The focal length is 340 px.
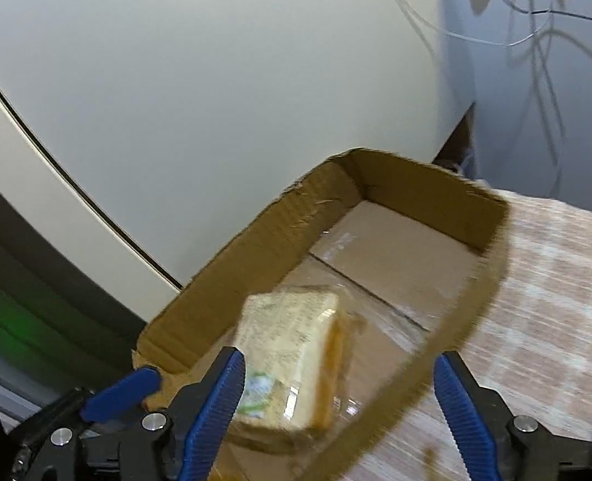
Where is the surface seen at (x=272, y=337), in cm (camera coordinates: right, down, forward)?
(-1.6, 6.3, 21.4)

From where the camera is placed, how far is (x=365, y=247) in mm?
282

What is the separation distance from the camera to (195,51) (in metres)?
0.233

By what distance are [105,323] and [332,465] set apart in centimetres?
30.8

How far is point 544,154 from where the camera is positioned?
549 millimetres

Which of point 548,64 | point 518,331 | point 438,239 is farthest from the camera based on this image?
point 548,64

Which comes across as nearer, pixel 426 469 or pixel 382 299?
pixel 426 469

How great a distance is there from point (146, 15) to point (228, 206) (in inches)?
7.12

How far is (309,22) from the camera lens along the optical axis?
0.965 ft

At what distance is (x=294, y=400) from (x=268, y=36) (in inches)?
11.65

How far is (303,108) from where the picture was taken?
32.4 centimetres

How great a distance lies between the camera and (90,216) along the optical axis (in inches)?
8.13

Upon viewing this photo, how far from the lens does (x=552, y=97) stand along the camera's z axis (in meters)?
0.452

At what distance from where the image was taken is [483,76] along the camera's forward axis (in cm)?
54.0

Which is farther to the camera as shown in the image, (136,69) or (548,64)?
(548,64)

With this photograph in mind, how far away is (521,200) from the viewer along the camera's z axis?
24.1 centimetres

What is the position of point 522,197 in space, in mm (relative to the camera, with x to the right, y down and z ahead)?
(192, -41, 244)

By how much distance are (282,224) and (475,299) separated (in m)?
0.171

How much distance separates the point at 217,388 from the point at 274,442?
13.3 cm

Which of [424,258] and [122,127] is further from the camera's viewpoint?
[424,258]

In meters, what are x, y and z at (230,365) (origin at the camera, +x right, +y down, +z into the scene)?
(-0.022, 0.040, 0.103)

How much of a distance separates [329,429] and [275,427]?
3.6 centimetres

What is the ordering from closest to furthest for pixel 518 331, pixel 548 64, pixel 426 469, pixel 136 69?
pixel 426 469, pixel 518 331, pixel 136 69, pixel 548 64
